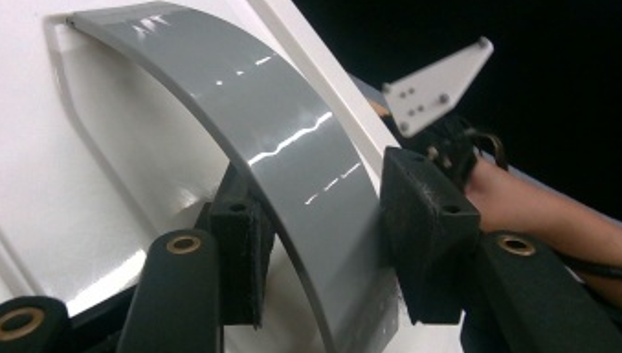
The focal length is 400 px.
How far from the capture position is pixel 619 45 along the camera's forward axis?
3.035 ft

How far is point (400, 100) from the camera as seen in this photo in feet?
1.013

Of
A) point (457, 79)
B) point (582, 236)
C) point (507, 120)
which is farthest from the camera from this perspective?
point (507, 120)

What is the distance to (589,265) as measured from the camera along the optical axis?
357mm

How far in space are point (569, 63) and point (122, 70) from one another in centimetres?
112.9

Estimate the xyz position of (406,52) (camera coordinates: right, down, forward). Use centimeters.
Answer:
(27.4, -35.8, 115.6)

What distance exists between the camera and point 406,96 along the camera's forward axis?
0.308 m

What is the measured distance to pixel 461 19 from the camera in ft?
3.442

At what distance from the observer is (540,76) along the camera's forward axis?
3.383 feet

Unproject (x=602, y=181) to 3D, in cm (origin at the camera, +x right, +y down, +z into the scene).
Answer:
(77.1, 1.1, 109.0)

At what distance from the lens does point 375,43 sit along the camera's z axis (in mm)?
1183

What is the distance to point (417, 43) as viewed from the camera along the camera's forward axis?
1.129 m

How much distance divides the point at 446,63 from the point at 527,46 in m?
0.863

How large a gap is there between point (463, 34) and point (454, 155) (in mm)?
892

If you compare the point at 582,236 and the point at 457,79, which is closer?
the point at 457,79

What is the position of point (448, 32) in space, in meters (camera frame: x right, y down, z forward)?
(0.368, -0.388, 1.079)

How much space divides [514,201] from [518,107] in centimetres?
86.2

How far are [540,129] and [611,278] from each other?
85.4cm

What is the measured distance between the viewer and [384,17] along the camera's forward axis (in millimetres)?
1136

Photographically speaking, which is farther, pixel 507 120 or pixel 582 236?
pixel 507 120

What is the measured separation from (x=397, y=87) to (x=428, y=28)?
2.917 feet

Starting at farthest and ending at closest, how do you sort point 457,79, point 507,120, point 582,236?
point 507,120 → point 582,236 → point 457,79
